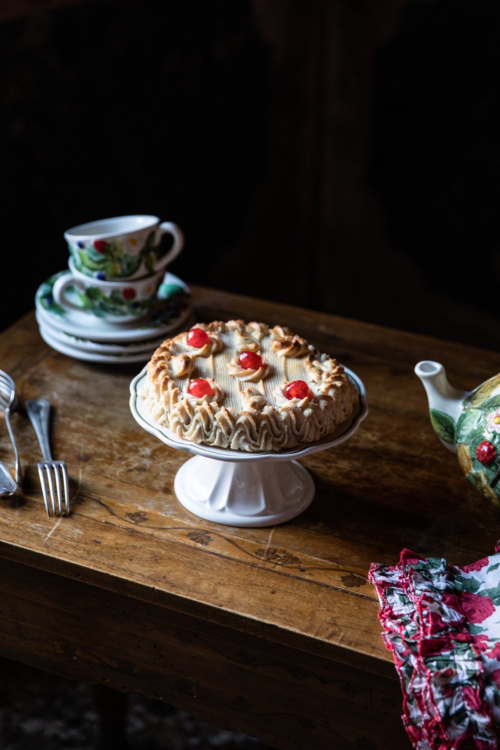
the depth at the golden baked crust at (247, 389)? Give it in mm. I'd estimate 1048 millimetres.
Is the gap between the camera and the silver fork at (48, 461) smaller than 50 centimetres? No
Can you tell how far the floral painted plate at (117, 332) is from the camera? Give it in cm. Estimated at 132.4 centimetres.
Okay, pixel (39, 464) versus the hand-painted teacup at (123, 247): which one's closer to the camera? The nearer one is pixel (39, 464).
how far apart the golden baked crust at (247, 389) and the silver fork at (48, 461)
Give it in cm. My estimate is 24.4 centimetres.
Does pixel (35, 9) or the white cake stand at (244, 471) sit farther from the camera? Pixel (35, 9) is deeper.
